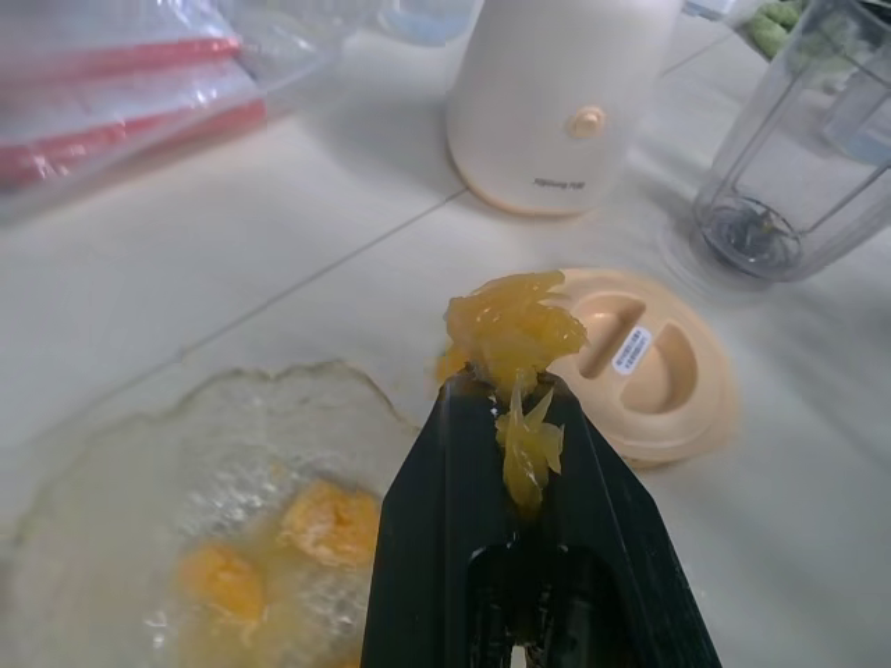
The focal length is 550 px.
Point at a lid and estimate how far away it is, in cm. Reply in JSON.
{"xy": [650, 379], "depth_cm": 31.5}
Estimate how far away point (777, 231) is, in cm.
36.1
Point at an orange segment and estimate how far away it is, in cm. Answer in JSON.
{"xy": [329, 522], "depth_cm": 23.8}
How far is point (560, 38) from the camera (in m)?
0.31
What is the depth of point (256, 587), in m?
0.22
